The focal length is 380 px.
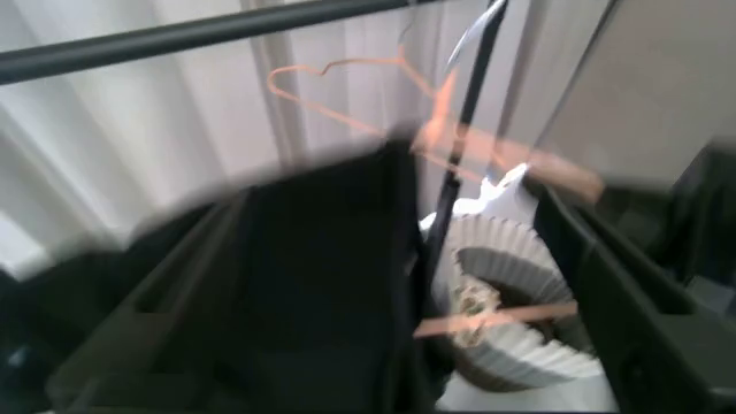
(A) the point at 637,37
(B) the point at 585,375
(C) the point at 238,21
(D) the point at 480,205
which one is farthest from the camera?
(D) the point at 480,205

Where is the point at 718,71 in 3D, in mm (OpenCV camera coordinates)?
(1021, -399, 1075)

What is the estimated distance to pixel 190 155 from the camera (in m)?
0.95

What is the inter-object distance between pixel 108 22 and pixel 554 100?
1.46 meters

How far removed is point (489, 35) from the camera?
50.4 cm

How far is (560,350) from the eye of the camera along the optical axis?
79.8 cm

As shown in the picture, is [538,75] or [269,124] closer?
[269,124]

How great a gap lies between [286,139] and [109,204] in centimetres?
48.6

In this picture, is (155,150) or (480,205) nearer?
(155,150)

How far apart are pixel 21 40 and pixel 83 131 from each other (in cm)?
20.7

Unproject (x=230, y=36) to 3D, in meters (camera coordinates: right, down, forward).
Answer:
(-0.126, -0.161, 0.345)

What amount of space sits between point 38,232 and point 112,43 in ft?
2.87

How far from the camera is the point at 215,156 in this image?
985 mm

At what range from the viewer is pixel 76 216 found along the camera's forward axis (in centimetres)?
95.0

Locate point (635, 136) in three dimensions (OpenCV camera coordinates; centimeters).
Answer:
(95.9, -26.0, 131.8)

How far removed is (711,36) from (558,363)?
1041 millimetres

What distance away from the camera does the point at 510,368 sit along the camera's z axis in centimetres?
96.7

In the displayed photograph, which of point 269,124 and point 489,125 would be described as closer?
point 269,124

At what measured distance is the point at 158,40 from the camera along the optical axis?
31.4 cm

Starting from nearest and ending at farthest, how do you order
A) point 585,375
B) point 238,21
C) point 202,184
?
point 238,21 → point 585,375 → point 202,184

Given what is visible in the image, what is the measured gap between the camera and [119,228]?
3.304 ft

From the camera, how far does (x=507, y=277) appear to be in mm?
1197

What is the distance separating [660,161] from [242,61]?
1.37m
